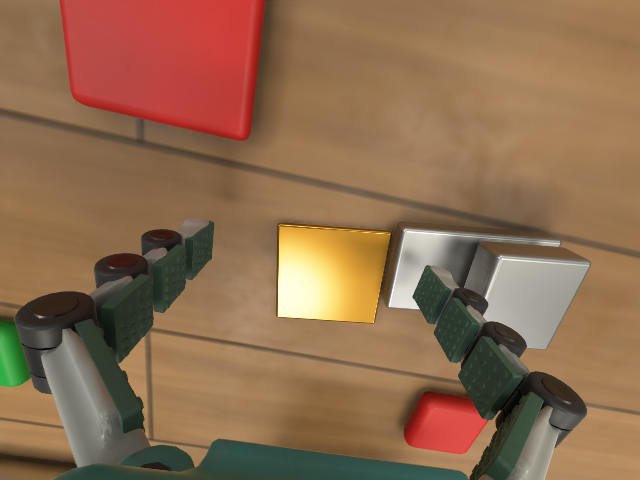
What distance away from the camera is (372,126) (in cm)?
15.3

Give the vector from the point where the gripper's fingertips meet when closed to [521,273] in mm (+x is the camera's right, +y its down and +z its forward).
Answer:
(103, 5, -12)

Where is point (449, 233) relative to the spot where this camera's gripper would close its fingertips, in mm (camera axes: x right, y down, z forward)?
(78, -16, 12)

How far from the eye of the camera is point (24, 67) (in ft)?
0.468

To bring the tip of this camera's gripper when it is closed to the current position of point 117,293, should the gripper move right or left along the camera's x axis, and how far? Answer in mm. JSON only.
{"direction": "left", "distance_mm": 59}

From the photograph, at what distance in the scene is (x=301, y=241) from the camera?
0.577 ft

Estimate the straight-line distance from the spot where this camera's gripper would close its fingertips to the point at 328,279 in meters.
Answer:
0.041

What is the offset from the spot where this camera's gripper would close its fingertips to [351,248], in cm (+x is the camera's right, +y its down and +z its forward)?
(2.1, -0.6, 2.8)

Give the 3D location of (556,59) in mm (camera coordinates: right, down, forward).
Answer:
(123, -94, 140)

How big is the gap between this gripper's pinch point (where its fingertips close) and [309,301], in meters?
0.056

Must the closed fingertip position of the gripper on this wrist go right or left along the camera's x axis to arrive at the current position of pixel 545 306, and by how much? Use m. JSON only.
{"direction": "right", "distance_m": 0.122}

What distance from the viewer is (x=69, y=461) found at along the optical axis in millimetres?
277

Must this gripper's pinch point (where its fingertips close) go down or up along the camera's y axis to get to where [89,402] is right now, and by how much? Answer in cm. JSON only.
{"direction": "down", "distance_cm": 2.1}

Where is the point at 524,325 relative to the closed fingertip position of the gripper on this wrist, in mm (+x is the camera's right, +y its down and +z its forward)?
(115, 36, 1)

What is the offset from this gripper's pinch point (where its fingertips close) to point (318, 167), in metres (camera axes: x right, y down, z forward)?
(-0.001, -0.055, 0.012)

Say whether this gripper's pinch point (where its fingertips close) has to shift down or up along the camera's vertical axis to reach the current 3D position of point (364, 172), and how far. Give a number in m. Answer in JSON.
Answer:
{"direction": "up", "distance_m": 0.053}

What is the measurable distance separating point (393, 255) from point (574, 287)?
0.093m

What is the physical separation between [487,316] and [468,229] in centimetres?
5.2

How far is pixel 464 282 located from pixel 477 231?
0.113ft

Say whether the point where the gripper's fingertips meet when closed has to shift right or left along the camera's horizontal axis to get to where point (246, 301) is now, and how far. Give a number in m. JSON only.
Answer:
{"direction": "left", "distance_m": 0.054}
